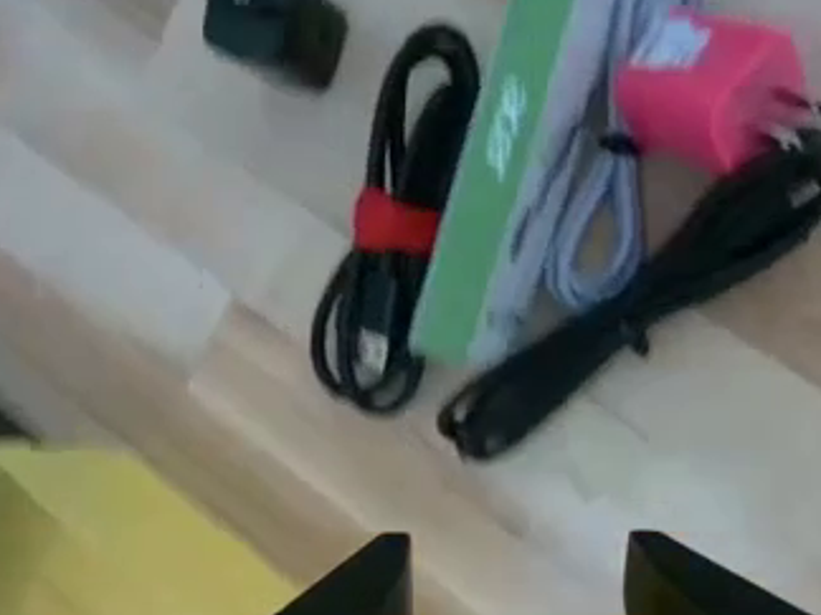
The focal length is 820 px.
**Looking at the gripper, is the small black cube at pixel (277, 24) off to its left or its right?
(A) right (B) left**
B

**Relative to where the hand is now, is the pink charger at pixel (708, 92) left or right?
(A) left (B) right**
B

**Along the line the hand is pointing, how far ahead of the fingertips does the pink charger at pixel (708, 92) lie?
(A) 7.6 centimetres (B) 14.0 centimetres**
B

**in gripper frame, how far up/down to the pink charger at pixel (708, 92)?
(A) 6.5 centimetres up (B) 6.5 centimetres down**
A

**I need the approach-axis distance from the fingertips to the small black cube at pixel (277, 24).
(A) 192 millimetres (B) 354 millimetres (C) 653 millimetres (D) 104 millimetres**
A

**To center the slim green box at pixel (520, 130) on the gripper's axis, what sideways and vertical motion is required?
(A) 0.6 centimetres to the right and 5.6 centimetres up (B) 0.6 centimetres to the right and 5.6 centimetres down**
A

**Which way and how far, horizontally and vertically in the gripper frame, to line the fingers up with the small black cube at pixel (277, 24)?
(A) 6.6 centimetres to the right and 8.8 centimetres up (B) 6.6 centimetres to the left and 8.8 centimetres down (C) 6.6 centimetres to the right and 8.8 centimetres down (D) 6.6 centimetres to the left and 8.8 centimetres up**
D

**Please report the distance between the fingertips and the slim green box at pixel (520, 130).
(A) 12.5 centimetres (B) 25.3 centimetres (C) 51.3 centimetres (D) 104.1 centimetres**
A

